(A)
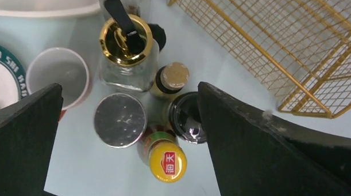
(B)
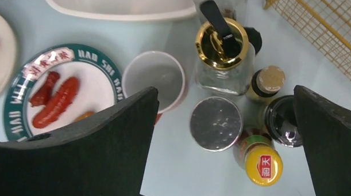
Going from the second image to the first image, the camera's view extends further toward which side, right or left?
right

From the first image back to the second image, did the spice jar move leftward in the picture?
no

